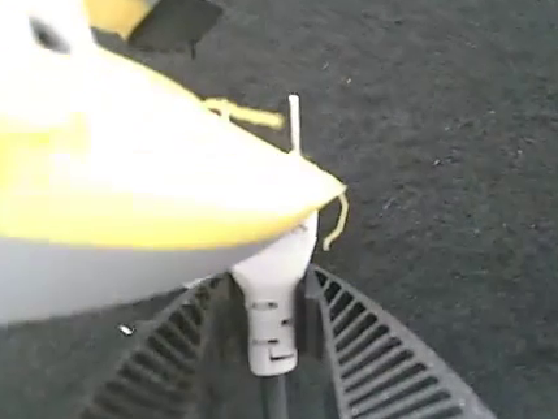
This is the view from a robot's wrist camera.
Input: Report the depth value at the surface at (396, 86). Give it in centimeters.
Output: 20.4 cm.
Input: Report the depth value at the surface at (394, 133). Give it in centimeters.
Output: 19.6 cm.
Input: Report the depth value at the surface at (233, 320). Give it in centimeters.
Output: 12.3 cm.
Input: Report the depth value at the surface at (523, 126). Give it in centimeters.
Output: 20.2 cm.
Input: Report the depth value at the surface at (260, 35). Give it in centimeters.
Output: 20.7 cm.
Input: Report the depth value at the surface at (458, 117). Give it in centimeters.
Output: 20.1 cm.
